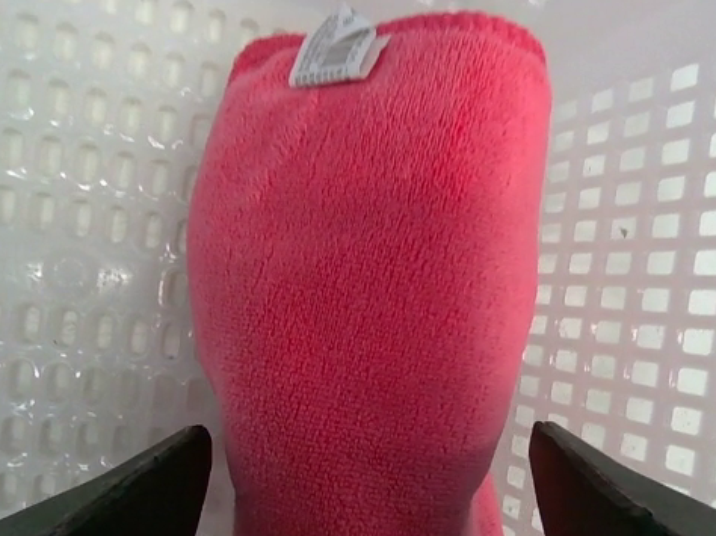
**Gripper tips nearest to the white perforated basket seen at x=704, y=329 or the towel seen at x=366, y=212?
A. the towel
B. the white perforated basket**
A

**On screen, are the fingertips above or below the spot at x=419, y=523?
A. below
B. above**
B

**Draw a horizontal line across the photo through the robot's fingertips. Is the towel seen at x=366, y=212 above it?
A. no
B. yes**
B

